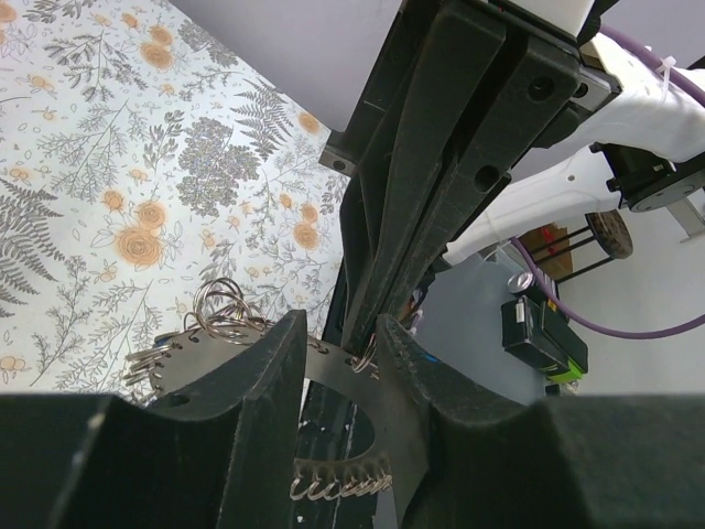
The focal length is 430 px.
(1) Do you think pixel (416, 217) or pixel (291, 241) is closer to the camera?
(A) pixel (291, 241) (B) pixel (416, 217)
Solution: (B)
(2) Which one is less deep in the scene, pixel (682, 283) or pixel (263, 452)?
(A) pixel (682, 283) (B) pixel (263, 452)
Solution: (B)
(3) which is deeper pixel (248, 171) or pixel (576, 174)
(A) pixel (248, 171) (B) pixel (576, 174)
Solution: (A)
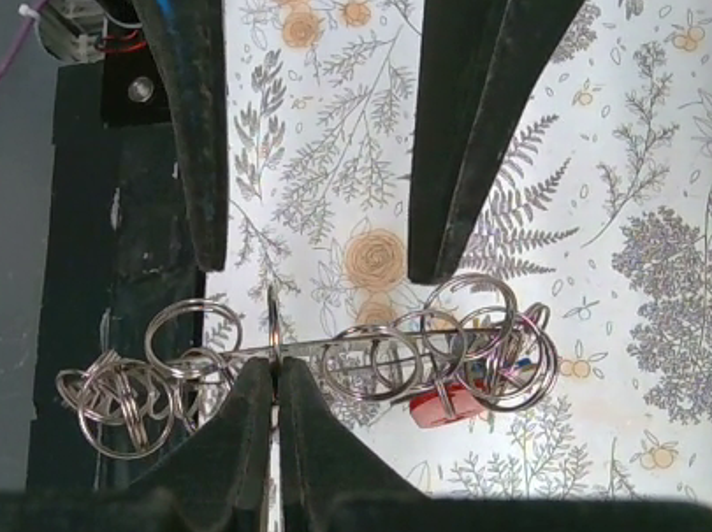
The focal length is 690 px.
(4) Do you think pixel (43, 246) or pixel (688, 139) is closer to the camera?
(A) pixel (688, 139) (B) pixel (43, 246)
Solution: (A)
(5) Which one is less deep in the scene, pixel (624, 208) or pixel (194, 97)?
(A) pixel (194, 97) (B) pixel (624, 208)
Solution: (A)
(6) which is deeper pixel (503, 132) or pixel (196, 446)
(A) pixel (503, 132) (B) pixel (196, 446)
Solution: (A)
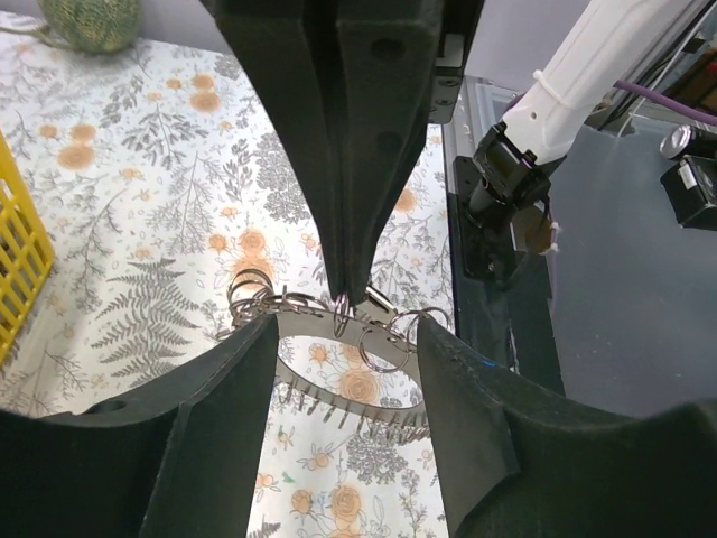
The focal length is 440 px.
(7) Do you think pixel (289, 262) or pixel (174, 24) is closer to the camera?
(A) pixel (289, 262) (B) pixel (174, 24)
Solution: (A)
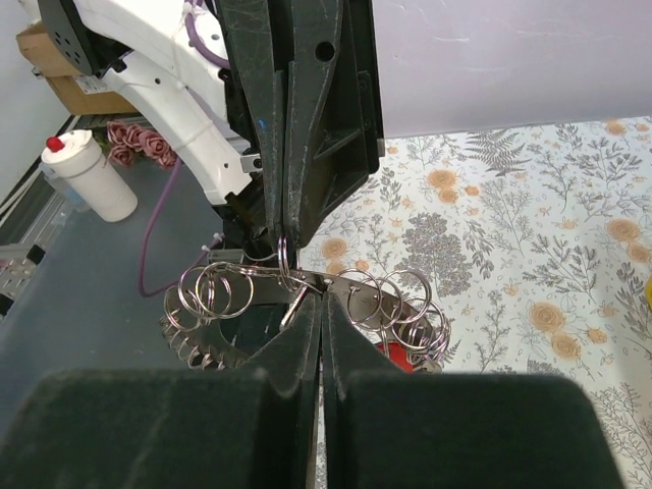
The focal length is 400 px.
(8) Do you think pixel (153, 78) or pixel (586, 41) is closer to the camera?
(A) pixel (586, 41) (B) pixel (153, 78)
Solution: (B)
